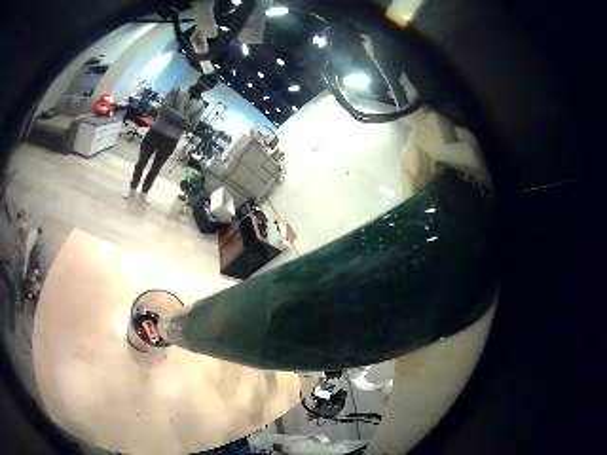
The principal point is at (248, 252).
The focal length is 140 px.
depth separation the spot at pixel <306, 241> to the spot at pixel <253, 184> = 0.63 m
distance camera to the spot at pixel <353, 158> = 1.24 m
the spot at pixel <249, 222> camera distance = 1.79 m
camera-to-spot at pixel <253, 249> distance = 1.60 m
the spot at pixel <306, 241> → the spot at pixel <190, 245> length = 1.40 m
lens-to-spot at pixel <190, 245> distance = 1.73 m
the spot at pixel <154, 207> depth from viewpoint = 1.62 m
